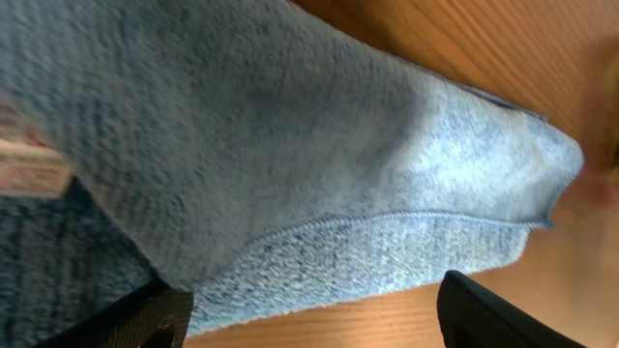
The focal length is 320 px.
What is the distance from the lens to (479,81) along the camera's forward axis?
18.6 cm

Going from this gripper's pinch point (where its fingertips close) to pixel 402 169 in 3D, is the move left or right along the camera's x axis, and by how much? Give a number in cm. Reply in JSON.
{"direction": "right", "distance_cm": 4.0}

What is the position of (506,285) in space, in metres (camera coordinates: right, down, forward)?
(0.171, 0.098, 0.275)

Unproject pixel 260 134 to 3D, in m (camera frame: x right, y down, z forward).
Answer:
(-0.015, -0.011, 0.090)

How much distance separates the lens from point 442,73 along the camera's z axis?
0.17 m

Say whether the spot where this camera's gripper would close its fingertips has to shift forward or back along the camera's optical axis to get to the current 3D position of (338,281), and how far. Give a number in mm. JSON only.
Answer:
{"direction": "forward", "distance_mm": 34}

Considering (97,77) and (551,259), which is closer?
(97,77)

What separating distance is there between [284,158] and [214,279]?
0.04 metres

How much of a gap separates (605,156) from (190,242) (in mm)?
448

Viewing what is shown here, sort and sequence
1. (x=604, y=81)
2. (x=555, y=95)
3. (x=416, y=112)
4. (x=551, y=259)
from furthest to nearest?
(x=551, y=259) > (x=604, y=81) > (x=555, y=95) > (x=416, y=112)

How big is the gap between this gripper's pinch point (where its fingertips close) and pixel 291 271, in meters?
0.02

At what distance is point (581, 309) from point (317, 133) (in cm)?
54.4

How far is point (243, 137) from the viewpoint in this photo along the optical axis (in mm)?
87

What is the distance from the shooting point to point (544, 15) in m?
0.21

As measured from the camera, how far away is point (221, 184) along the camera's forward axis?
85 mm

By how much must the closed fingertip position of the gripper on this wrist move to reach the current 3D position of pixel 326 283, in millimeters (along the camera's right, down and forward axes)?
(7, 10, 30)

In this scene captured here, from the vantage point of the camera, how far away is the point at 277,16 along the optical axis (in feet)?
0.25

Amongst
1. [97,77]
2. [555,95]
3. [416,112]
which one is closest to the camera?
[97,77]

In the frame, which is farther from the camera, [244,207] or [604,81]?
[604,81]

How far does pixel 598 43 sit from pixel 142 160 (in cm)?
36.6

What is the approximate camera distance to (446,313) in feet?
0.29

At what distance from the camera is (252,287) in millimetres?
104

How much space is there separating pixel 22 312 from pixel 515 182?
23.0 centimetres

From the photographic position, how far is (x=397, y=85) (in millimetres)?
109

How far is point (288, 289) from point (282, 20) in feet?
0.29

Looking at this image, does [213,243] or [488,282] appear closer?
[213,243]

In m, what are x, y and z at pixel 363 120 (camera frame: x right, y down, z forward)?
(0.017, -0.018, 0.106)
